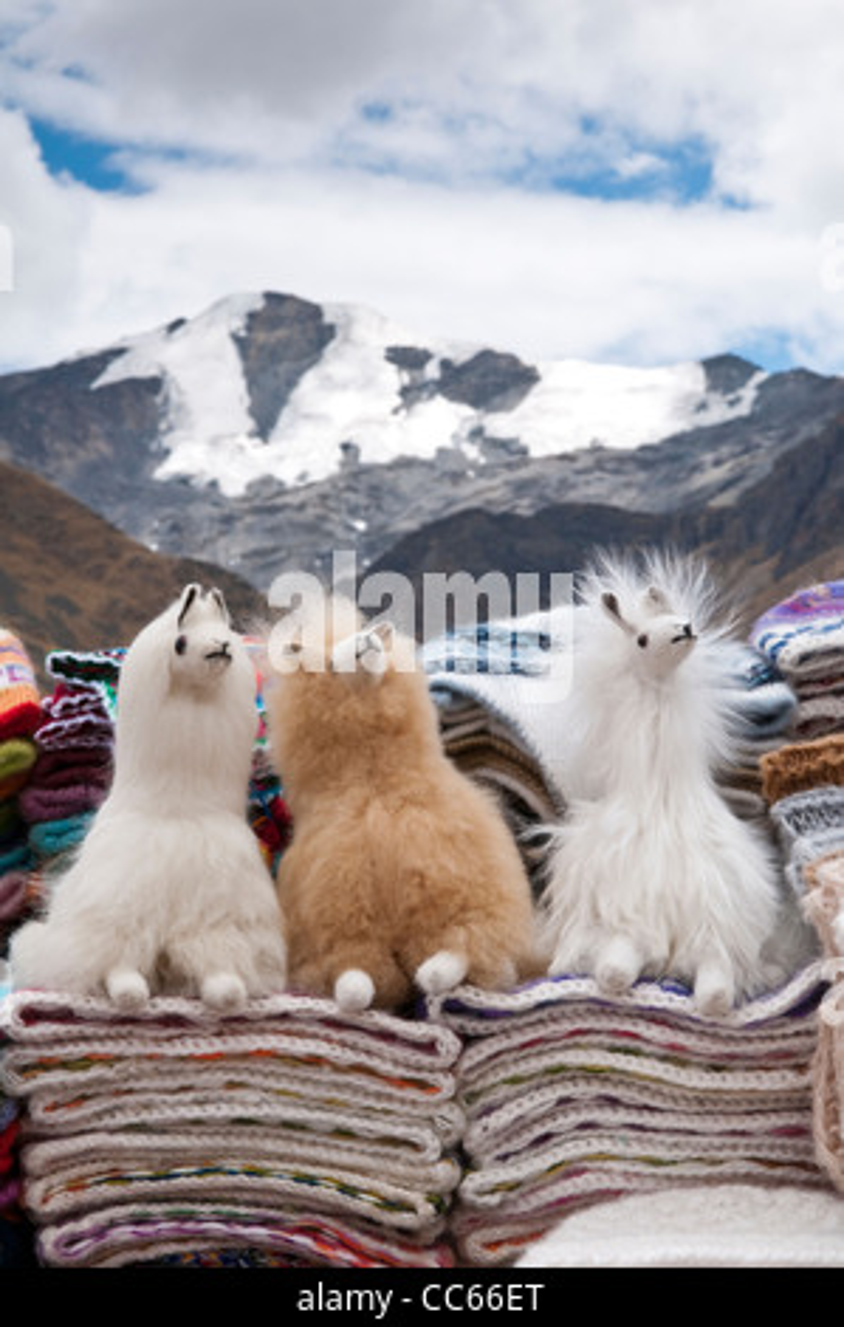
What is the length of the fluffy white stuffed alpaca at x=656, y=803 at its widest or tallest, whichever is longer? 28.3 cm.
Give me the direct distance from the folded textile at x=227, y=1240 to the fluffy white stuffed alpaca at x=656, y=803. 37.3 cm.
